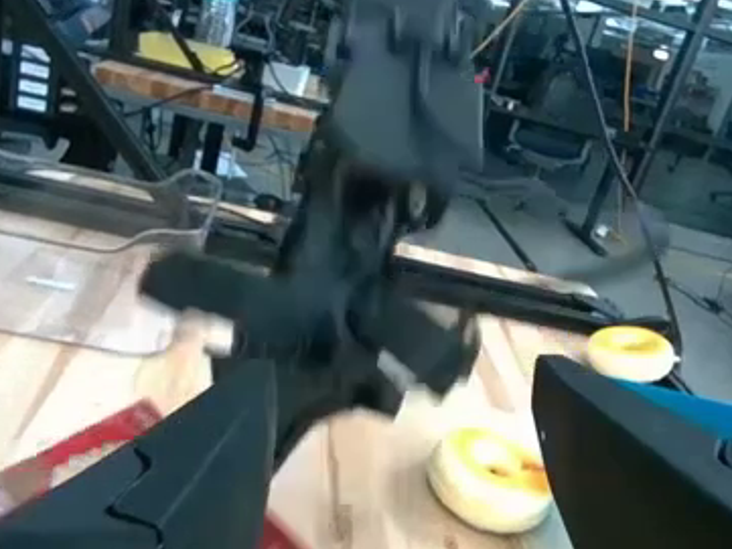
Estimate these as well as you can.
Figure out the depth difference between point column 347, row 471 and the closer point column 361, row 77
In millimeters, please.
I'd say 165 millimetres.
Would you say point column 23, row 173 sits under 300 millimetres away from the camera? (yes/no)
No.
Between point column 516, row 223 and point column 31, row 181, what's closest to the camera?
Point column 31, row 181, it seems.
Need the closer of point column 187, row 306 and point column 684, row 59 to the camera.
Point column 187, row 306 sits closer.
